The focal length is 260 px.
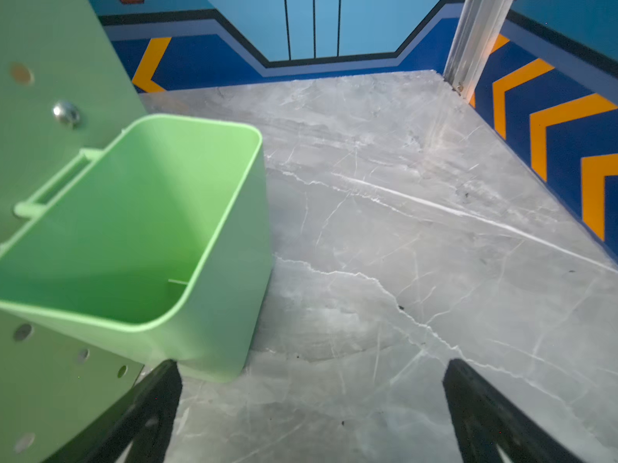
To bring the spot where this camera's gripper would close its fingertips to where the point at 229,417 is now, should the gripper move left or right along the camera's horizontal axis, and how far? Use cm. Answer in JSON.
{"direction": "left", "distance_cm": 4.5}

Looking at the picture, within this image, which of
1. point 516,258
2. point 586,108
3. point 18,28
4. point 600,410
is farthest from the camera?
point 586,108

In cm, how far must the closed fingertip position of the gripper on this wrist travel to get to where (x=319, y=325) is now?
7.7

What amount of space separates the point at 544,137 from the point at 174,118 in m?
0.392

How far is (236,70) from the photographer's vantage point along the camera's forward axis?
1.268 ft

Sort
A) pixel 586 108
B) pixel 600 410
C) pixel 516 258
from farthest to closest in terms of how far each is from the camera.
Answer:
pixel 586 108 > pixel 516 258 > pixel 600 410

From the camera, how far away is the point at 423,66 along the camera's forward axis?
1.347 ft

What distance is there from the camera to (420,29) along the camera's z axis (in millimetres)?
371

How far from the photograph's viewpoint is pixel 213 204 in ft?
0.517

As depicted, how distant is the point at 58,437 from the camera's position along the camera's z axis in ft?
0.387

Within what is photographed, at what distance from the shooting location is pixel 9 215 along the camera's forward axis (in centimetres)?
8.9

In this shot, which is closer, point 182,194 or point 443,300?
point 182,194

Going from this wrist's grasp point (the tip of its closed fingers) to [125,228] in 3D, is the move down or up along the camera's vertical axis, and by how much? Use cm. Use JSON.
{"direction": "up", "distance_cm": 4.9}

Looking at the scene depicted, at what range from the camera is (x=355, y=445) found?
0.448ft

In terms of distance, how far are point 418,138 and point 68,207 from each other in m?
0.298

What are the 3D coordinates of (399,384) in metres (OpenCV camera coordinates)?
(0.052, 0.082, 0.151)

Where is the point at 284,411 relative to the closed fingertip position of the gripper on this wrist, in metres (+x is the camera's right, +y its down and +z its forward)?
(-0.015, 0.045, 0.051)

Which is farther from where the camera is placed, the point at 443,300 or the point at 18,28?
the point at 443,300

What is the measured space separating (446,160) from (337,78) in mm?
209

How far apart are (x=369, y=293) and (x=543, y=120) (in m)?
0.310

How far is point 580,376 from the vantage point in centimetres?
14.9

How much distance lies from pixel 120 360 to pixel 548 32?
1.577 ft

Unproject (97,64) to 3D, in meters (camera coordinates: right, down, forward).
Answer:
(-0.087, -0.065, 0.108)

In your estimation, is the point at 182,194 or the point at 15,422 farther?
the point at 182,194

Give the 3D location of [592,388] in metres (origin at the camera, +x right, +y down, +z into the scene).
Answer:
(0.161, 0.083, 0.145)

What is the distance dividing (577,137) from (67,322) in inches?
16.36

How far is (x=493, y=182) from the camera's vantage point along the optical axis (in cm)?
24.1
